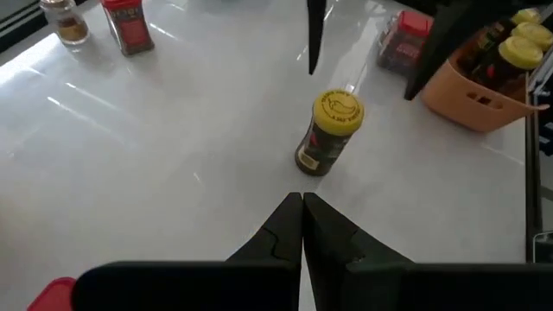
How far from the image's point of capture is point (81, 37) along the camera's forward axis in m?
0.394

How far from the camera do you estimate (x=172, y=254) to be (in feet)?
0.941

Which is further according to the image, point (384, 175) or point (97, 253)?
point (384, 175)

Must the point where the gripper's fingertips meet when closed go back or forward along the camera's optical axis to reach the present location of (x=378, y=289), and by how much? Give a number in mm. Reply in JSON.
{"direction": "back", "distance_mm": 64}

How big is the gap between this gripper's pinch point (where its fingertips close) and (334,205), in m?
0.240

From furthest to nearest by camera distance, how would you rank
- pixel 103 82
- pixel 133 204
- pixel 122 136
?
pixel 103 82, pixel 122 136, pixel 133 204

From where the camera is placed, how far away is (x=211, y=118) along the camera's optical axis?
372 mm

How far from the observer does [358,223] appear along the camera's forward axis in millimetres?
332

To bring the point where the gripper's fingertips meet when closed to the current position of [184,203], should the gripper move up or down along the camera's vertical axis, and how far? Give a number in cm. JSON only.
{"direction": "down", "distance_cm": 3.2}

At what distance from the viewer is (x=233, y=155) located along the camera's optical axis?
0.351 metres

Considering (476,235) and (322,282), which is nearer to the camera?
(322,282)

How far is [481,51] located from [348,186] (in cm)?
33.1

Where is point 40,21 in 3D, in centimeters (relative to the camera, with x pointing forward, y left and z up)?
(40.2, 34.5, 19.8)

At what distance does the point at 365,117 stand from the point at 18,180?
43.2cm

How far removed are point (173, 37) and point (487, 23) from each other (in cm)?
40.4

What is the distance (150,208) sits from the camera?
0.305 m

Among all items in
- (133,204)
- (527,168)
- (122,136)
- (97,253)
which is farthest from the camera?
(527,168)

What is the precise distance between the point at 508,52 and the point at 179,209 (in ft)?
1.484

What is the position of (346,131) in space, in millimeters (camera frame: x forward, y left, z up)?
(266, -65, 25)

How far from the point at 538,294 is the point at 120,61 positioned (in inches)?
18.43

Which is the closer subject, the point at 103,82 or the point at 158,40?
the point at 103,82

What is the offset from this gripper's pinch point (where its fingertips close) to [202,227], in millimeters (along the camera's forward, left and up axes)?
(194, 92, -57)

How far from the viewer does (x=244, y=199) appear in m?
0.326

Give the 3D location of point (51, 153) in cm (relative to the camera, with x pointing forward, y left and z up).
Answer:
(31.8, 26.0, 0.5)

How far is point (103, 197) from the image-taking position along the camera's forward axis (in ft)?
0.996

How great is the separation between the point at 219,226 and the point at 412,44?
37.8cm

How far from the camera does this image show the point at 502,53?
0.363 meters
